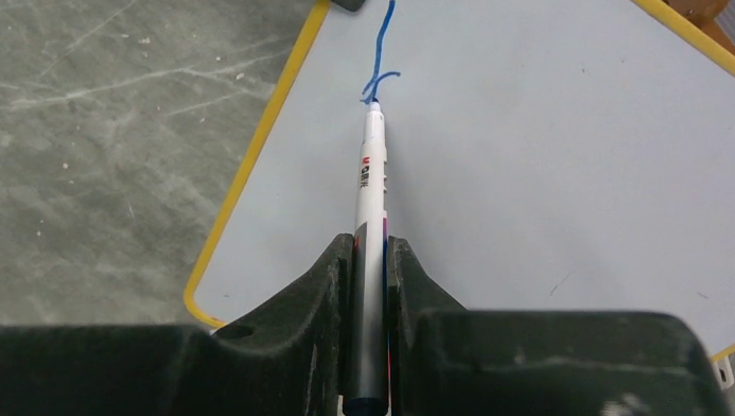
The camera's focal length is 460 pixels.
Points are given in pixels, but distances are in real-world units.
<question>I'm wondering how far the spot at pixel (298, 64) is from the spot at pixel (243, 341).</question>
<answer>Close to 13.7cm.</answer>
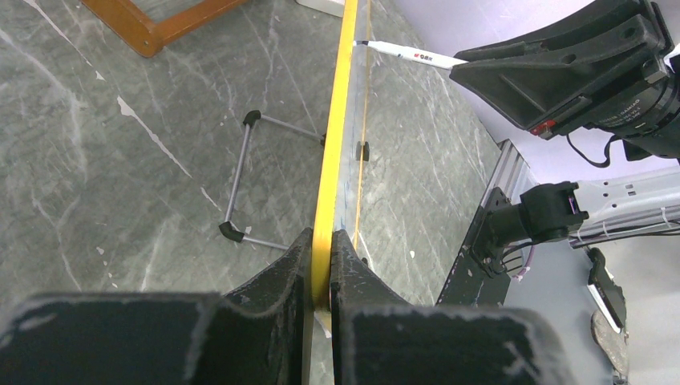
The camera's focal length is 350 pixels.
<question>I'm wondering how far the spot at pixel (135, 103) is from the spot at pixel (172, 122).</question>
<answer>Close to 3.6cm.</answer>
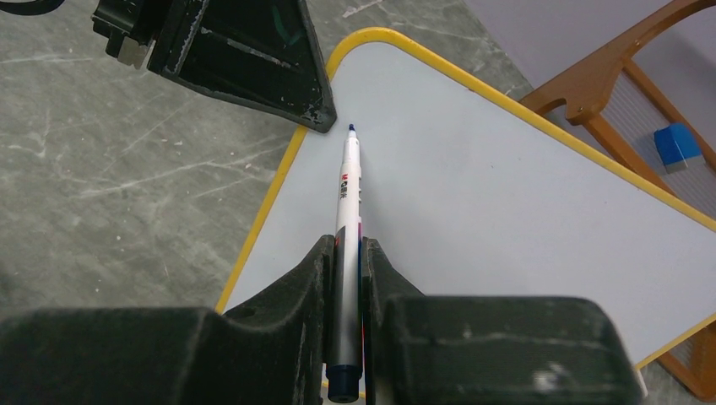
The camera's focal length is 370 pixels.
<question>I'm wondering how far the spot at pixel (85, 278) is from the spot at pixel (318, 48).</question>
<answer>Close to 27.9cm.</answer>
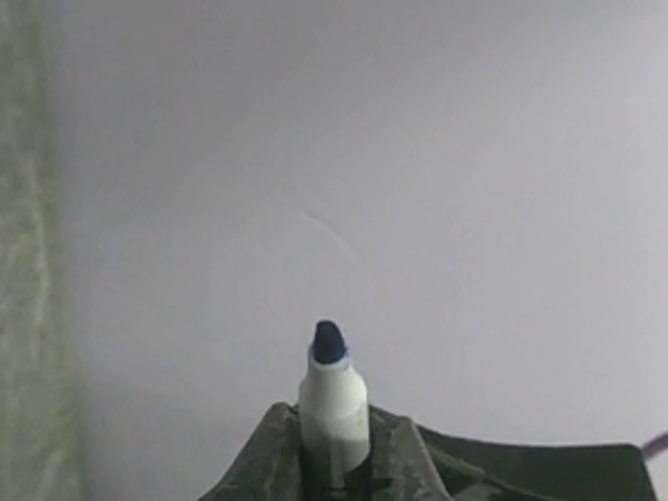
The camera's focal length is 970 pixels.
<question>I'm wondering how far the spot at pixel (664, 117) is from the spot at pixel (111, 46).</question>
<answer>Close to 45.5cm.</answer>
